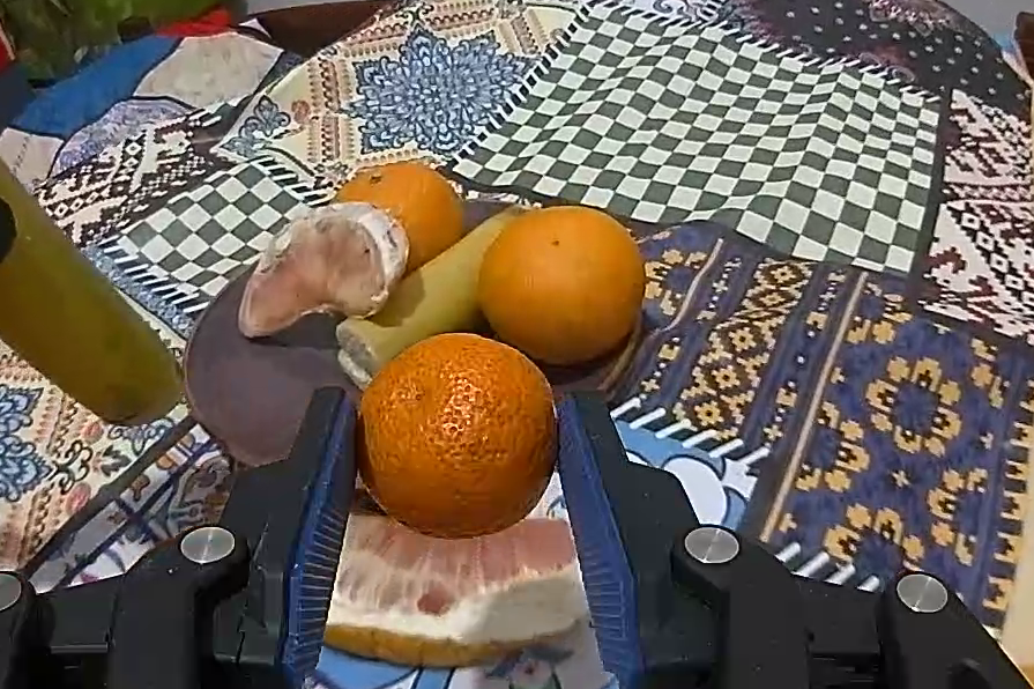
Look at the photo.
Q1. Would rotating the camera to the right push the dark brown plate located at (242, 397) further from the centre of view?
A1. yes

Q2. With y measured upward from the image's bottom edge, which of the peeled pomelo segment or the mandarin located at (458, 431) comes first when sorting by y ascending?
A2. the mandarin

